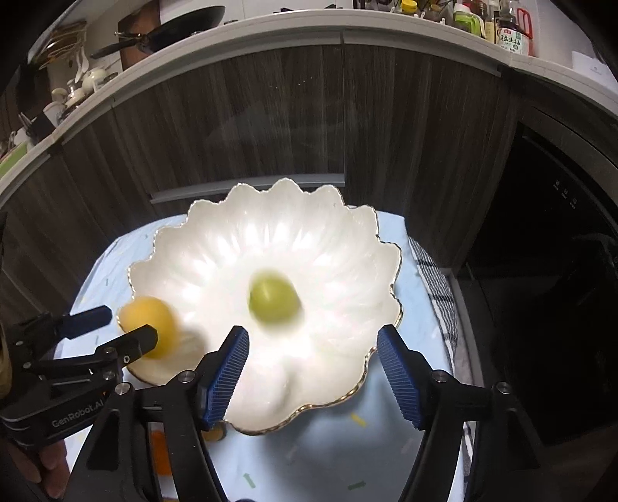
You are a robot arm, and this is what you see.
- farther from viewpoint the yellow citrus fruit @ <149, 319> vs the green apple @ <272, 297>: The green apple.
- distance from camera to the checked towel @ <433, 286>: 25 cm.
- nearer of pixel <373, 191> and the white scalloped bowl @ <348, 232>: The white scalloped bowl @ <348, 232>.
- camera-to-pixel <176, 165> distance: 51 cm.
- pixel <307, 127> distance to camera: 44 cm.
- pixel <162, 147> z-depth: 47 cm.
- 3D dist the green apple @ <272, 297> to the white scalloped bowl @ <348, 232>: 11 cm.
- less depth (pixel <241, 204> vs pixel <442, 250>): Pixel <241, 204>.
